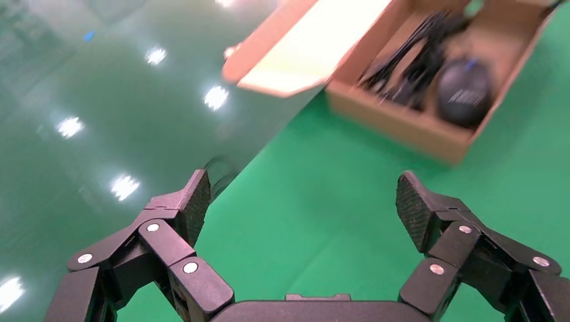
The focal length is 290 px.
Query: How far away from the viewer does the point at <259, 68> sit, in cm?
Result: 49.2 cm.
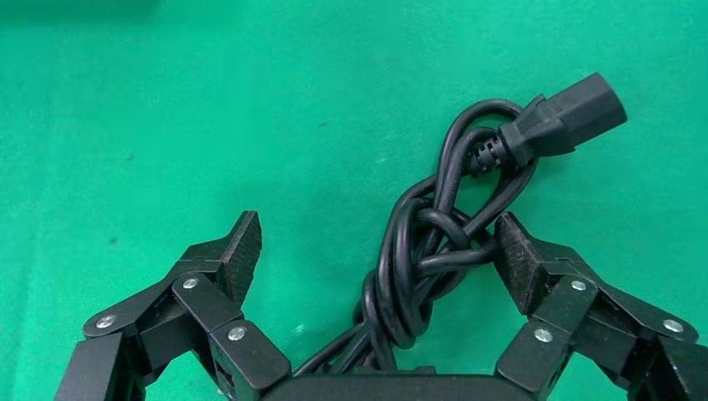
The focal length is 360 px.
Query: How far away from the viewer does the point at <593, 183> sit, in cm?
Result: 16.4 cm.
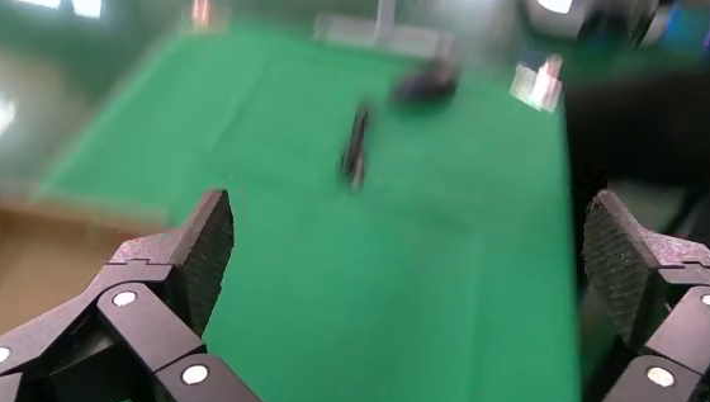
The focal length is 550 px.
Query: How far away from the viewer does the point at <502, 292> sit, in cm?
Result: 51.2 cm.
